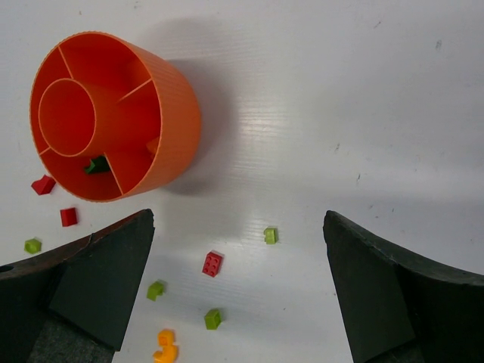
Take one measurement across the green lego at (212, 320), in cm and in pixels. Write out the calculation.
Real size ≈ 2.1 cm
Edge pixels: (211, 310), (214, 329)
Apparent size = √((214 - 211)² + (329 - 310)²) = 19 px
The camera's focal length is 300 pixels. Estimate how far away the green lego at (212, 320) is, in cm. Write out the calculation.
Distance from the camera = focal length · real size / apparent size = 300 · 2.1 / 19 = 33.2 cm
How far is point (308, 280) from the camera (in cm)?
31.5
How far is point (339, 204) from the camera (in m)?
0.296
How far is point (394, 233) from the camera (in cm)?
28.3
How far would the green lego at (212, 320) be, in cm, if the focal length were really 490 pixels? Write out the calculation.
Distance from the camera = focal length · real size / apparent size = 490 · 2.1 / 19 = 54.2 cm
